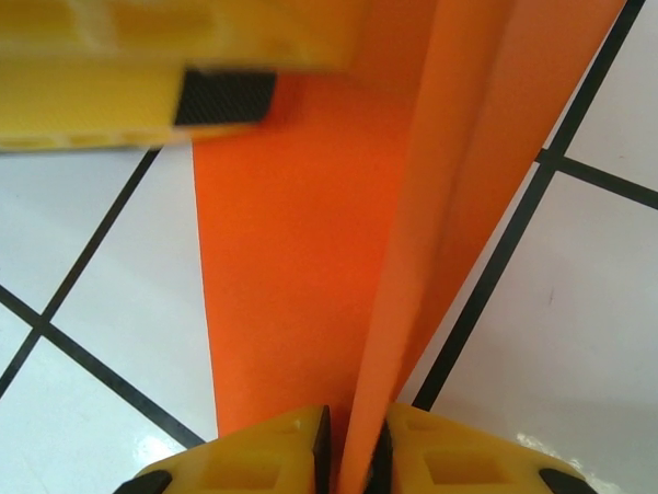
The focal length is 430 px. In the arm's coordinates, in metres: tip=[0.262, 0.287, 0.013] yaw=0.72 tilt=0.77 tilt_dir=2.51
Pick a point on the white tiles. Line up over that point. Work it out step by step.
White tiles: pixel (641, 329)
Going straight down, the gripper lands at: (354, 427)
Gap right in the picture ≈ 0.060 m
Gap up in the picture ≈ 0.019 m
Picture right, in the arm's axes = (cos(yaw), sin(yaw)) = (cos(0.72), sin(0.72)) = (0.752, 0.659)
Picture up, in the arm's axes = (-sin(yaw), cos(yaw)) = (-0.659, 0.752)
Move = gap right * picture right + gap up * picture up = 0.060 * (0.752, 0.659) + 0.019 * (-0.659, 0.752) = (0.033, 0.054) m
Goal = tip + move = (0.262, 0.287) + (0.033, 0.054) = (0.295, 0.341) m
Distance to move = sqrt(0.033^2 + 0.054^2) = 0.063 m
Lined up before the move (within 0.02 m)? 0.063 >= 0.02, so no
